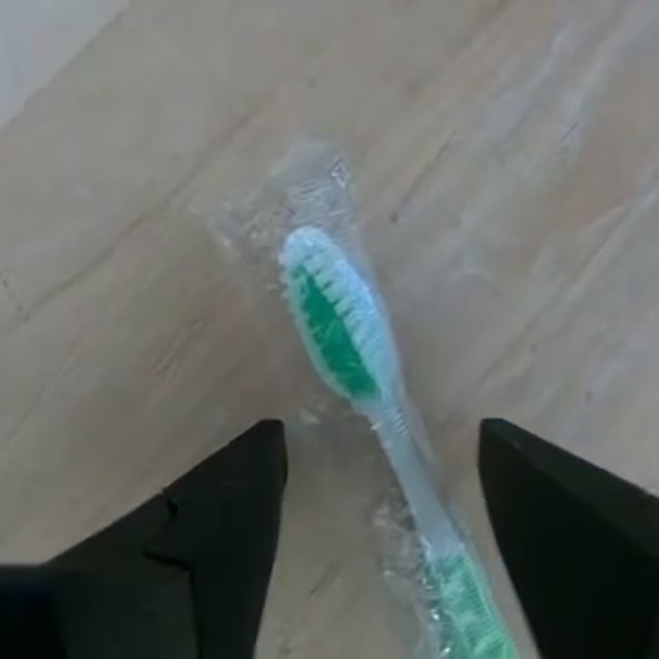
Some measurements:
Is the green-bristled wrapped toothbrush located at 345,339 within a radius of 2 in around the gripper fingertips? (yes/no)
Yes

